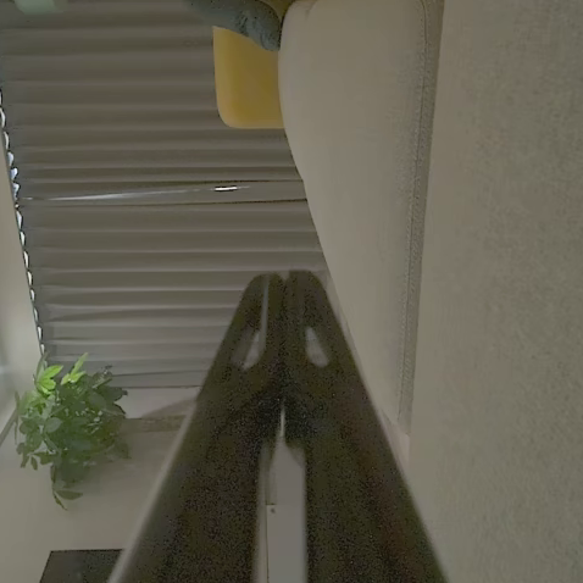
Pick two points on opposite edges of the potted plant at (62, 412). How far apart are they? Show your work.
True span ~ 68.6 cm
Edge pixels: (34, 377), (104, 463)
Span in pixels = sqrt((104 - 34)**2 + (463 - 377)**2) = 111 px
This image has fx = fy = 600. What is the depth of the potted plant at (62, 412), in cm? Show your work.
Depth = focal length * true span / span in pixels = 600 * 68.6 / 111 = 370.8 cm
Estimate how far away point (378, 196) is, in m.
0.69
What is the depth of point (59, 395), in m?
3.66
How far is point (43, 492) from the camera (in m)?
3.57
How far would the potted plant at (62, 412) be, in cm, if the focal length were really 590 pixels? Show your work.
Depth = focal length * true span / span in pixels = 590 * 68.6 / 111 = 364.6 cm
